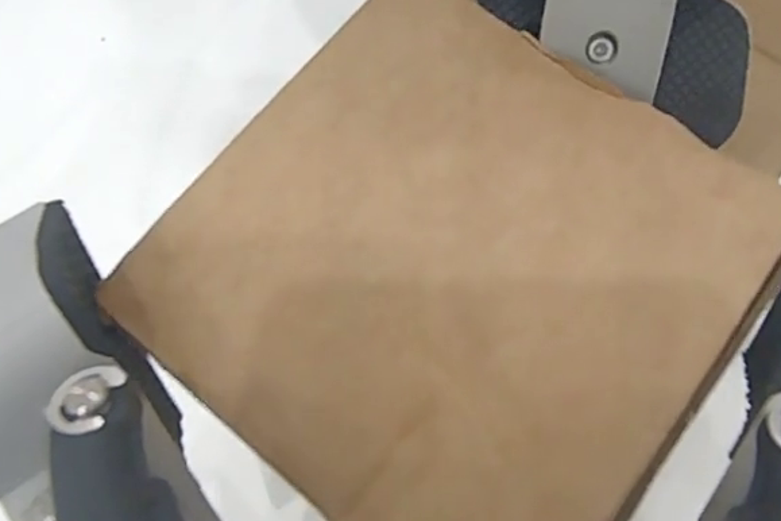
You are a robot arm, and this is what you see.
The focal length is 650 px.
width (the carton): 8 cm
